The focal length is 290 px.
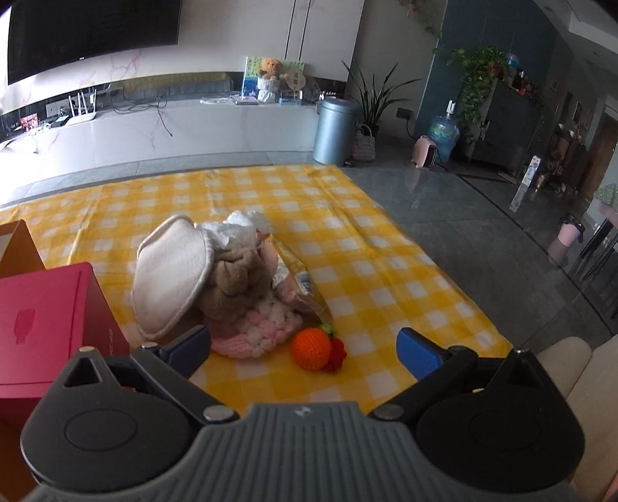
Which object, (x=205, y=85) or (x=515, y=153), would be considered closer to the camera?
(x=205, y=85)

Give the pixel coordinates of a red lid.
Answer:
[43, 321]

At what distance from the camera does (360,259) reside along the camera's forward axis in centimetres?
41.9

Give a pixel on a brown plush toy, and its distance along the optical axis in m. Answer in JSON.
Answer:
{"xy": [236, 278], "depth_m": 0.246}

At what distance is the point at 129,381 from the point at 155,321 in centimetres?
19.0

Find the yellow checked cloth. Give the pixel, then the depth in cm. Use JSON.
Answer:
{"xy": [386, 247], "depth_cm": 45.5}

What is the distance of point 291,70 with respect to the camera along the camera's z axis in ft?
5.108

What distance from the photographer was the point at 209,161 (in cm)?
149.5

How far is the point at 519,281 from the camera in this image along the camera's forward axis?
1137mm

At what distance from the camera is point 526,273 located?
3.929 ft

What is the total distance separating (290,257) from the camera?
31.1cm

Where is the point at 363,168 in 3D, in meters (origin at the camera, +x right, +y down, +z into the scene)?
(0.364, -0.570, 1.723)

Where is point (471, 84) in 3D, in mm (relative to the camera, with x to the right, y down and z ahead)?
(1476, -1555, 1899)

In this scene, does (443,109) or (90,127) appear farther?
(443,109)

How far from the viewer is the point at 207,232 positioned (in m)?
0.303

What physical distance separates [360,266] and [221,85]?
1724 millimetres

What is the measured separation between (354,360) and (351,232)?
0.229 m

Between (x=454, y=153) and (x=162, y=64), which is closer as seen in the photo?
(x=162, y=64)

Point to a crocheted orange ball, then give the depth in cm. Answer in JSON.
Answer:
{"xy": [311, 348], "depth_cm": 26.2}

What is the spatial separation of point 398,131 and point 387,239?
7.076 feet

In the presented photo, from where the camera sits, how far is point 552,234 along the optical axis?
1713mm
